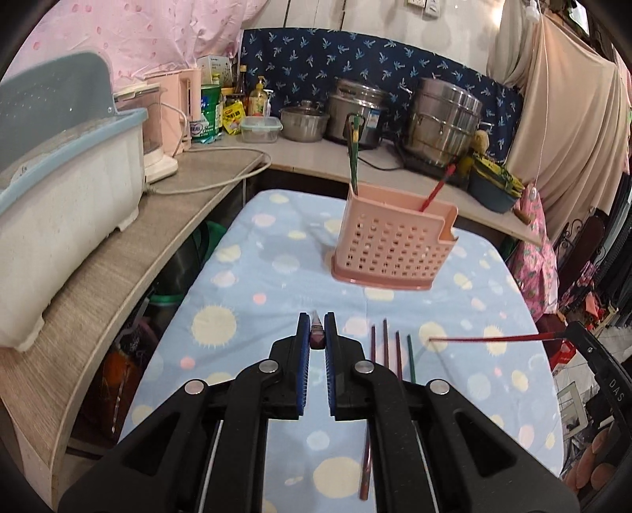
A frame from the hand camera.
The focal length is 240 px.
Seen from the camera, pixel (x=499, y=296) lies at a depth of 412 mm.
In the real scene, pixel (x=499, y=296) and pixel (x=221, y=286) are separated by 544 mm, point to point.
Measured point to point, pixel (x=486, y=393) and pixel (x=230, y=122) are 1108 mm apart.
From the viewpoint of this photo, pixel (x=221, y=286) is 342 mm away.
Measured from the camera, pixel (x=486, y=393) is 251 mm away.
